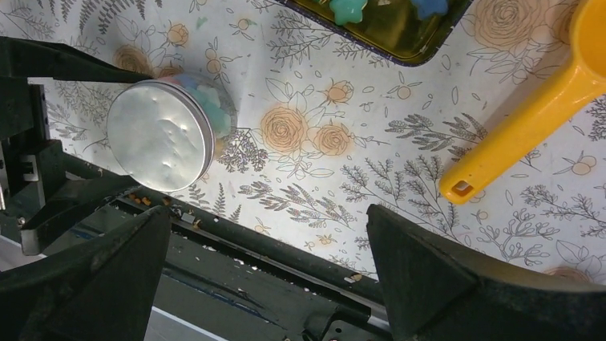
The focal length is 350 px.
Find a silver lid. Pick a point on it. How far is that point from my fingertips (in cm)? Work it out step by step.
Where the fingertips would meet: pixel (267, 213), depth ≈ 14.9 cm
Silver lid: pixel (160, 135), depth ≈ 25.0 cm
Forward = object depth - fingertip depth = 25.0 - 14.9 = 10.1 cm
Right of the fingertips ≈ -7.8 cm
Down from the fingertips ≈ -4.4 cm
Total distance = sqrt(forward^2 + right^2 + down^2) = sqrt(10.1^2 + (-7.8)^2 + (-4.4)^2) = 13.5 cm
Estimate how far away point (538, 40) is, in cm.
22.2
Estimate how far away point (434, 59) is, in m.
0.24
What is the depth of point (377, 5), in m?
0.23
